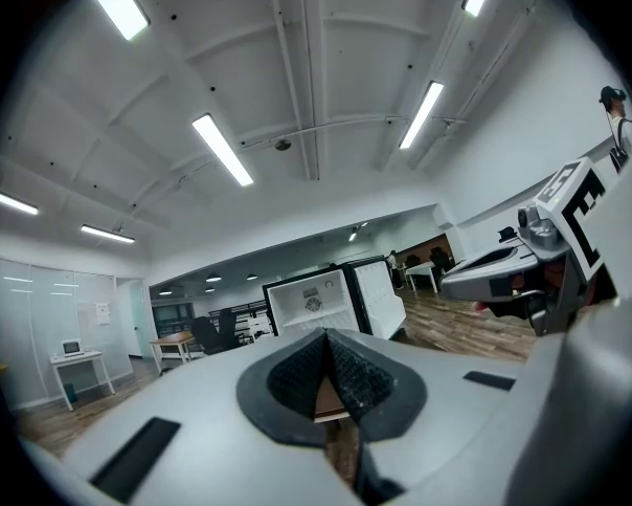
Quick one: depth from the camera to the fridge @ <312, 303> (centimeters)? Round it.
90 centimeters.
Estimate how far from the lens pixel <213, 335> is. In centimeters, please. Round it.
204 centimeters.
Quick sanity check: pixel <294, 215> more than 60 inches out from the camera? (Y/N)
Y.
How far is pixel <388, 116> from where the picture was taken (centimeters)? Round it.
168 centimeters.
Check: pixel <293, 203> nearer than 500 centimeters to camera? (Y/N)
Y.
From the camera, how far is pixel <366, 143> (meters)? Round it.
2.63 meters.
